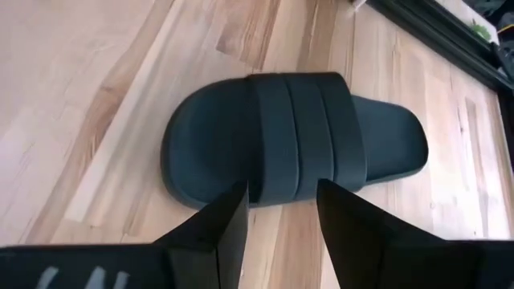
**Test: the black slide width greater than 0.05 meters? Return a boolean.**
true

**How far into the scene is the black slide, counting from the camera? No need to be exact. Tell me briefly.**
Approximately 0.16 meters.

